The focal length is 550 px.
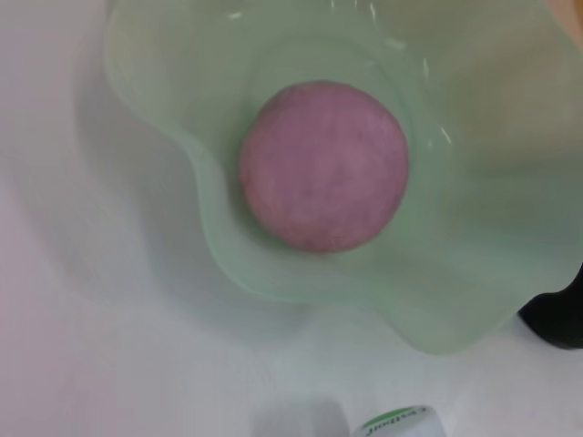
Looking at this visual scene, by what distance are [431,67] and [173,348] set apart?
19.3cm

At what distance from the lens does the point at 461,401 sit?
247 mm

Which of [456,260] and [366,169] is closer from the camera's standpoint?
[366,169]

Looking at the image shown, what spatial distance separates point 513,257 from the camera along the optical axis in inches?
9.02

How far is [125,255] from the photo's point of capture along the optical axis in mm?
204

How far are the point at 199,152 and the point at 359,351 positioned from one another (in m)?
0.113

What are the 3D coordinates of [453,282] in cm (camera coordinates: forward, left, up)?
(21.7, -6.6, -2.4)

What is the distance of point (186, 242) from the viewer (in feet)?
0.705

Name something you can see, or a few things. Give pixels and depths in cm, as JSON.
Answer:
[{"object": "plate", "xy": [228, 264], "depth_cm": 16.8}, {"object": "peach", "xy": [322, 167], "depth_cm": 18.4}]

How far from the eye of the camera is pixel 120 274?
0.659 ft

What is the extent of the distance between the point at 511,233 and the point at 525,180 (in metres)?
0.030

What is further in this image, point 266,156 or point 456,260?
point 456,260

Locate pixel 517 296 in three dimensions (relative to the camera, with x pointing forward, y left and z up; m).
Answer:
(0.201, -0.084, -0.027)

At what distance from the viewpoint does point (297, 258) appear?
20.8 centimetres

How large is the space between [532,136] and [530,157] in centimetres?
1.2

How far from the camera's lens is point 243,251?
7.43 inches

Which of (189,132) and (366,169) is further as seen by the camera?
(189,132)

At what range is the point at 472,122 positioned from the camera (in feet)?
0.927
